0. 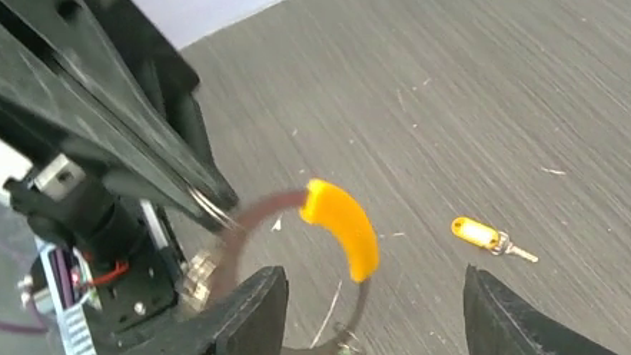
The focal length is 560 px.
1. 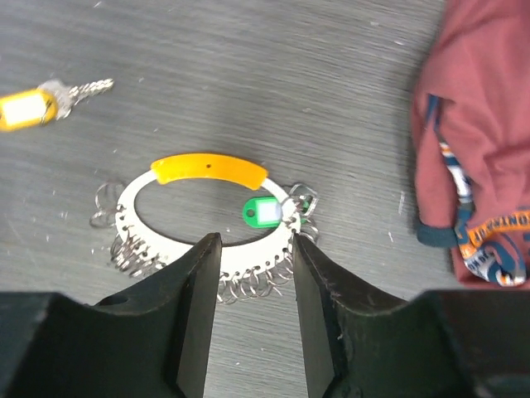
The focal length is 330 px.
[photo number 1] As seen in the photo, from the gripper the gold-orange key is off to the left.
